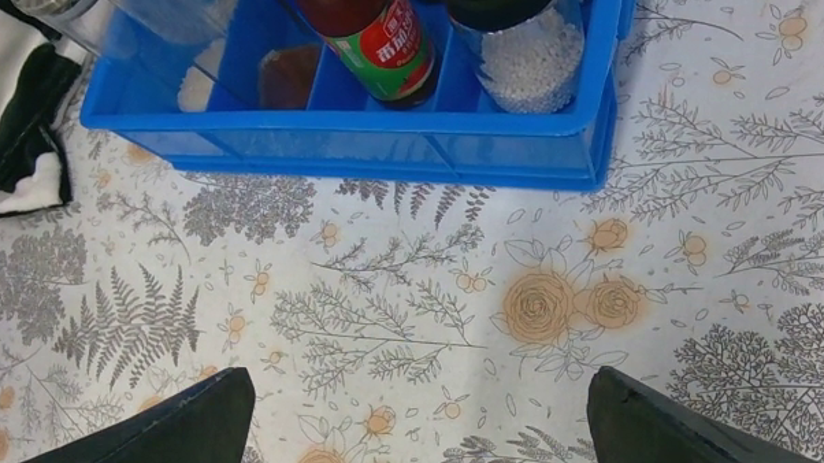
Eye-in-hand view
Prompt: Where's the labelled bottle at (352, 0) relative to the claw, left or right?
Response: left

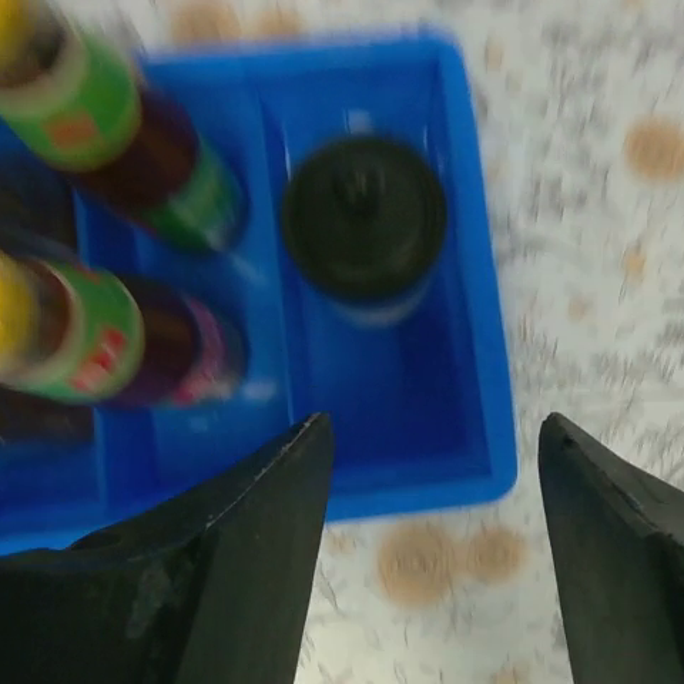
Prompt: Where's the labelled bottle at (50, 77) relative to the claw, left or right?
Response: left

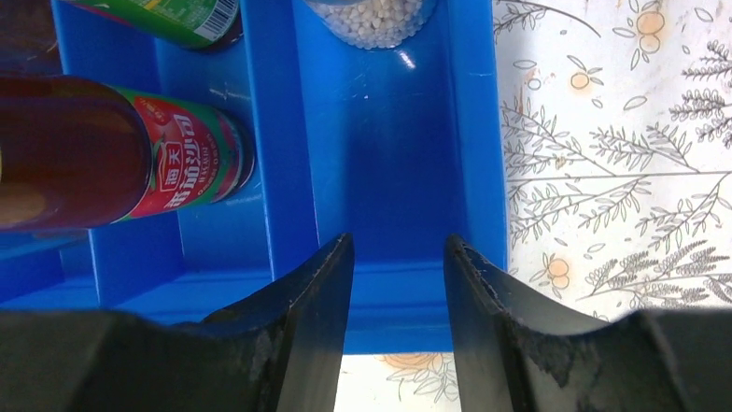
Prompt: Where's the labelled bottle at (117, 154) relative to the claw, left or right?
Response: left

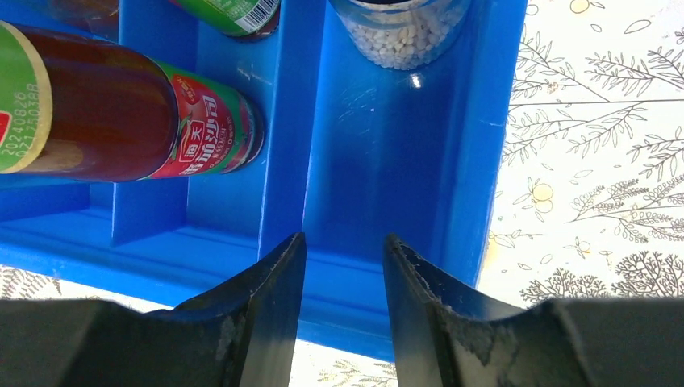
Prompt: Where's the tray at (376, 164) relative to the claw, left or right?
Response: right

